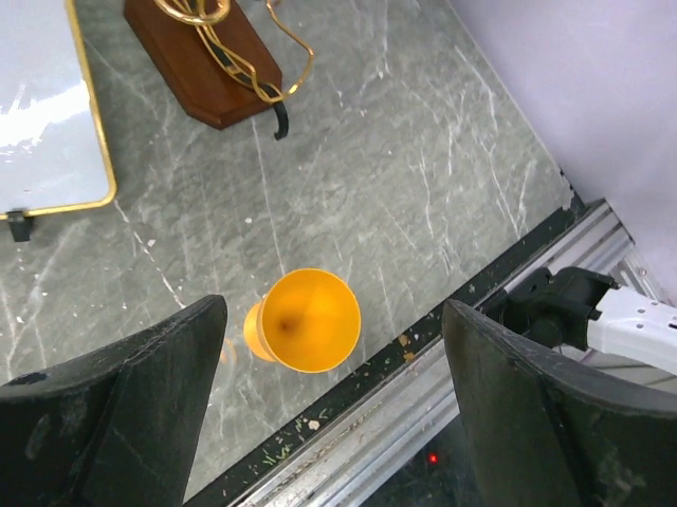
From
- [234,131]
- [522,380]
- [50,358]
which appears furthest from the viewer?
[234,131]

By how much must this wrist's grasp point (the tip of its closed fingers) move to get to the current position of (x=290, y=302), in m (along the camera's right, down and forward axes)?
(-0.047, 0.027, 0.258)

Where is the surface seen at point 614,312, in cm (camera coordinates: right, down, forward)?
(28.7, 5.8, 42.6)

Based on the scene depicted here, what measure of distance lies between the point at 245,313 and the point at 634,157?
0.608m

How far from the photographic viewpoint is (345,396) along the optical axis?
50.9 centimetres

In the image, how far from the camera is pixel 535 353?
0.096 m

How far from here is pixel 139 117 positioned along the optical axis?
0.486m

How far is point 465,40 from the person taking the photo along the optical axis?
2.209ft

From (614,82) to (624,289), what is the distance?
0.327 meters

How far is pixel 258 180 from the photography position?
0.515 metres

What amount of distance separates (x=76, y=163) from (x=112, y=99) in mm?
114

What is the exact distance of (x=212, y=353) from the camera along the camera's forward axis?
0.437 ft

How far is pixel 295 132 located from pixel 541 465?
0.516m

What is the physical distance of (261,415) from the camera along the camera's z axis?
1.513ft

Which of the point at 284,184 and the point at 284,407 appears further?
the point at 284,184

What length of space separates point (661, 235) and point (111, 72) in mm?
818

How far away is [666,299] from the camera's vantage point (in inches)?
27.22

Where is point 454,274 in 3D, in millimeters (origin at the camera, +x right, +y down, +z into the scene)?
(162, 25, 574)

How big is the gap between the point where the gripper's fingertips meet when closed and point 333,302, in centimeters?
23.3

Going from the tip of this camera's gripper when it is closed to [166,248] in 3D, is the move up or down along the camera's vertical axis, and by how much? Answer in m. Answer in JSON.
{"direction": "up", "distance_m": 0.027}

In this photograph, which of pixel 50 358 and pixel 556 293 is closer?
pixel 50 358

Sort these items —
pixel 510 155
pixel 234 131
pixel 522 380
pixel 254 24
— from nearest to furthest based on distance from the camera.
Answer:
pixel 522 380 → pixel 234 131 → pixel 254 24 → pixel 510 155

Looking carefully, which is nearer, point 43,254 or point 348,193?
point 43,254

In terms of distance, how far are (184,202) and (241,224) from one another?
7.0 cm

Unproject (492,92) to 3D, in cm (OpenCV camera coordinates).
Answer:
(25.1, -26.6, 66.7)

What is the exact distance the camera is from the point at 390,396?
51.2 cm

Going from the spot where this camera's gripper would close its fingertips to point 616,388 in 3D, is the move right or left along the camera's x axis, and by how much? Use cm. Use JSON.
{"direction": "right", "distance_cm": 4.9}
